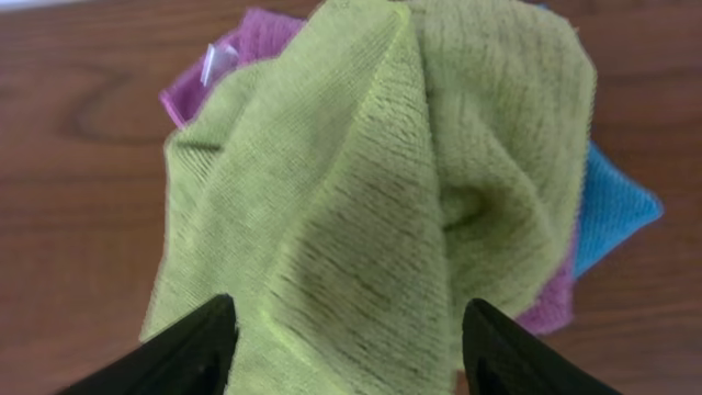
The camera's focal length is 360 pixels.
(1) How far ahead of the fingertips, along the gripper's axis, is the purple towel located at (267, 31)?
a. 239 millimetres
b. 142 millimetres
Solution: b.
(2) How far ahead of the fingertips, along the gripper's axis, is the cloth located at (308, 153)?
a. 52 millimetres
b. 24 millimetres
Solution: a.
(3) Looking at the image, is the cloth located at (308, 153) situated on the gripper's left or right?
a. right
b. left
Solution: b.
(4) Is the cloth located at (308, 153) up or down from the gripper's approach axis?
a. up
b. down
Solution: a.
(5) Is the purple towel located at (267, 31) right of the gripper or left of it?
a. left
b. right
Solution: a.
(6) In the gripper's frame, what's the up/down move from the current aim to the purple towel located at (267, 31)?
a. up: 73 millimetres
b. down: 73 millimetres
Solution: a.
